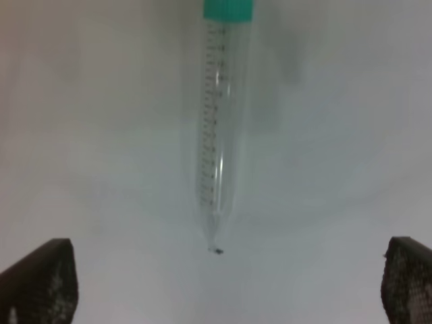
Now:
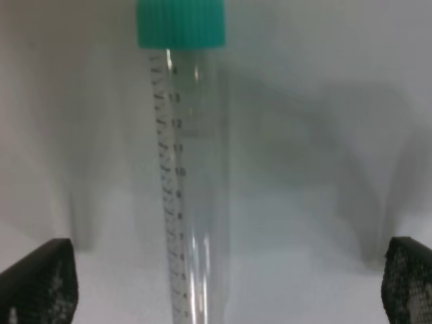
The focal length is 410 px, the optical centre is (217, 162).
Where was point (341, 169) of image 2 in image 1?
[311, 107]
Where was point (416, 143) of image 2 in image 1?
[356, 95]
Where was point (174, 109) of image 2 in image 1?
[213, 61]
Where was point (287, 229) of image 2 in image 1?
[275, 145]
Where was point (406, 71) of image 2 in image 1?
[352, 50]
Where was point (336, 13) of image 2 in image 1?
[314, 12]
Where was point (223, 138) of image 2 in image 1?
[241, 82]
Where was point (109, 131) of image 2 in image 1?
[172, 72]
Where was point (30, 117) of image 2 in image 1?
[125, 59]
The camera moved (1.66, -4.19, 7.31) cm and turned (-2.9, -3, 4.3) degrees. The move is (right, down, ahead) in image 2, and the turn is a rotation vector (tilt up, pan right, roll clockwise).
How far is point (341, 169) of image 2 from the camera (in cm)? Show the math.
In image 1: (311, 107)
Lens distortion: small
Corrected for the turn = (311, 107) rotated by (2.9, 3, -4.3) degrees = (329, 77)
Disparity in y = 77 - 169 = -92 px
Pixels from centre = 77 - 162 = -85 px
Depth = (focal length × move down - pixels from centre × move ahead) / disparity = (410 × (-4.19) - (-85) × 7.31) / (-92) = (-1717.9 - (-621.35)) / (-92) = -1096.55 / (-92) = 11.9 cm
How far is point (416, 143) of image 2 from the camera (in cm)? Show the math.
In image 1: (356, 95)
Lens distortion: small
Corrected for the turn = (356, 95) rotated by (2.9, 3, -4.3) degrees = (376, 61)
Disparity in y = 61 - 143 = -82 px
Pixels from centre = 61 - 162 = -101 px
Depth = (focal length × move down - pixels from centre × move ahead) / disparity = (410 × (-4.19) - (-101) × 7.31) / (-82) = (-1717.9 - (-738.31)) / (-82) = -979.59 / (-82) = 11.9 cm
